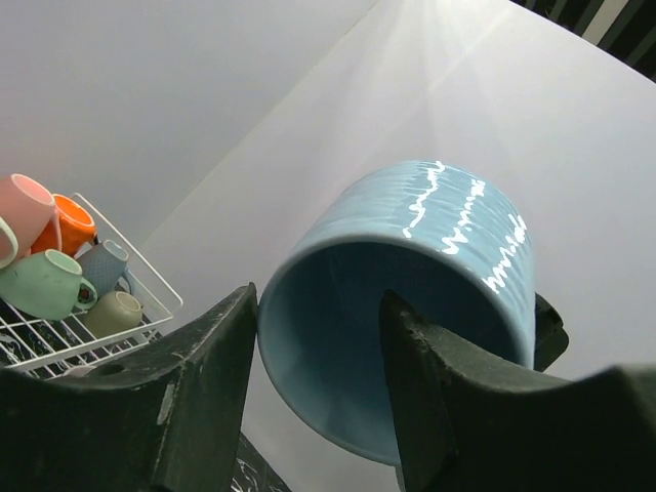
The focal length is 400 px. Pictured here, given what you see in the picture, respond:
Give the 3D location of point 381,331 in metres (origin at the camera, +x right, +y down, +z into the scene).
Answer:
(0.021, 0.029, 0.141)

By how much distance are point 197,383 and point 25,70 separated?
23.43 inches

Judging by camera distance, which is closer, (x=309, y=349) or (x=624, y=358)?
(x=309, y=349)

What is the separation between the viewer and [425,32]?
32.76 inches

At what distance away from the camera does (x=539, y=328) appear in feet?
0.99

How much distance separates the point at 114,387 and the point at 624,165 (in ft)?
2.79

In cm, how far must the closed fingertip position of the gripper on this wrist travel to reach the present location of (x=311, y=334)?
2.3

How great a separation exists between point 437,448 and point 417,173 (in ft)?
0.34

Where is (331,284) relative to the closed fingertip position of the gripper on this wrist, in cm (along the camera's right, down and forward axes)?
(0.7, -0.2, 3.8)

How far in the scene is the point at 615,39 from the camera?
87.04 inches

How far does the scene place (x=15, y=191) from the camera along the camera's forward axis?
0.47 meters

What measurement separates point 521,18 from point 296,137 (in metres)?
0.50

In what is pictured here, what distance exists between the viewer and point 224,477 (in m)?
0.11

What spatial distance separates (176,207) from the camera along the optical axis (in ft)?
2.97

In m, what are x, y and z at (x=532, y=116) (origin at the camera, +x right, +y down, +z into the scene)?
(0.393, -0.246, 0.739)

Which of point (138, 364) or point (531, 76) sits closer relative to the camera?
point (138, 364)

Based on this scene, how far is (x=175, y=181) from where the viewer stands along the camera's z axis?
0.85 metres

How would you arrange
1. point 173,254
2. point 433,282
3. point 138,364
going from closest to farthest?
point 138,364 < point 433,282 < point 173,254

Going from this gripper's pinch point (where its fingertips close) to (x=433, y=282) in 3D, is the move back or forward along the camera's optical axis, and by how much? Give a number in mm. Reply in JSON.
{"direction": "forward", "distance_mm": 35}

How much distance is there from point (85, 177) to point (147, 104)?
163 mm

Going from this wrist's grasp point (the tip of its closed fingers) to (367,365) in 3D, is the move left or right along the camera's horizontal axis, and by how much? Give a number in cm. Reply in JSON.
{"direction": "right", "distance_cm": 2.2}

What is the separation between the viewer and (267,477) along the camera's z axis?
0.67 m

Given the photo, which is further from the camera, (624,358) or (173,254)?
(173,254)

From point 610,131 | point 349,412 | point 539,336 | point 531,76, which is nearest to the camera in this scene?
point 349,412

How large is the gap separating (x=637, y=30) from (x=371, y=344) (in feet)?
9.15

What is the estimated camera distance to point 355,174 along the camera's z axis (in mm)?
808

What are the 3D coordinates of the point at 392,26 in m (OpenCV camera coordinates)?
(0.153, -0.478, 0.856)
